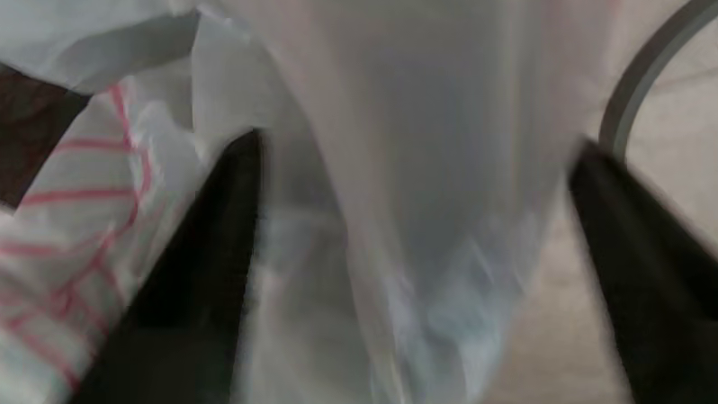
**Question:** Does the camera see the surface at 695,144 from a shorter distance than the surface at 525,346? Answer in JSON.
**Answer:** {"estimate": true}

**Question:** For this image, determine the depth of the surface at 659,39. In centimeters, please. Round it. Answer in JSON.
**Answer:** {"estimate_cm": 36}

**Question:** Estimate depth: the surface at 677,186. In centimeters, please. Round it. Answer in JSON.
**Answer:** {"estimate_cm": 42}

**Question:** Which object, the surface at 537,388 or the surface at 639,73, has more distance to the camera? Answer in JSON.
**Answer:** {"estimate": "surface at 537,388"}

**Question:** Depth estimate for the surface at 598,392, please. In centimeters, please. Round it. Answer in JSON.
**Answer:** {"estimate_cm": 49}

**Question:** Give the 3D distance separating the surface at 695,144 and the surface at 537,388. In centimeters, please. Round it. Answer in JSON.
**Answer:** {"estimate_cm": 23}

